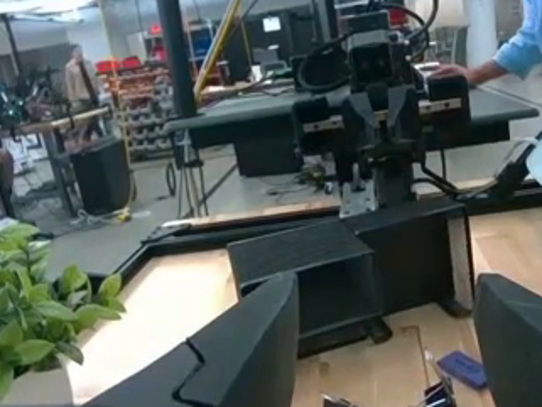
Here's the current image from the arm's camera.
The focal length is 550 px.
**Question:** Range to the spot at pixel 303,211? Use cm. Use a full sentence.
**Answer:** The camera is separated from the spot at pixel 303,211 by 82.9 cm.

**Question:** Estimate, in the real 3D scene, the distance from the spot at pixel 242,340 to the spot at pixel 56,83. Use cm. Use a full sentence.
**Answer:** The estimated distance from the spot at pixel 56,83 to the spot at pixel 242,340 is 462.8 cm.

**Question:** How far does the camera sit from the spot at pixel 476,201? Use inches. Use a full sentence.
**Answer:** The estimated depth of the spot at pixel 476,201 from the camera is 28.7 in.

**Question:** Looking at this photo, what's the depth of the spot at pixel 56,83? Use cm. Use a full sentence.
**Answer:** From where the picture was taken, the spot at pixel 56,83 is about 432.5 cm away.

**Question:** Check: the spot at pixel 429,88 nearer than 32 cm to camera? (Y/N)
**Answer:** N

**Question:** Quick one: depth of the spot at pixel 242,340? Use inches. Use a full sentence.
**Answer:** The camera is separated from the spot at pixel 242,340 by 3.0 in.

